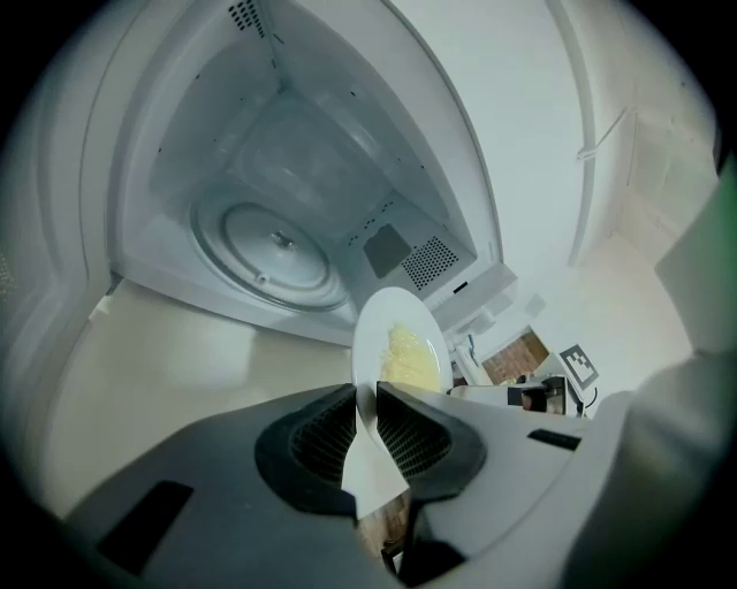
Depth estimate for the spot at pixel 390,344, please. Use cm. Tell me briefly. Roughly 13.9cm.
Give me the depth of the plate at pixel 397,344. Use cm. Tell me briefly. 14.4cm or so.
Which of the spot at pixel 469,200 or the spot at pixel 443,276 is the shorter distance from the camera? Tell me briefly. The spot at pixel 469,200, it seems.
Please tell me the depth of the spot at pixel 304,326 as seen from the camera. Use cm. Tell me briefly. About 19.1cm from the camera.
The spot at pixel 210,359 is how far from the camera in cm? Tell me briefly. About 12.0cm.
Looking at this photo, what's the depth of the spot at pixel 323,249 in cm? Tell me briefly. 31.5cm, roughly.
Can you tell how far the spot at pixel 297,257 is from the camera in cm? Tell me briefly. 23.1cm, roughly.
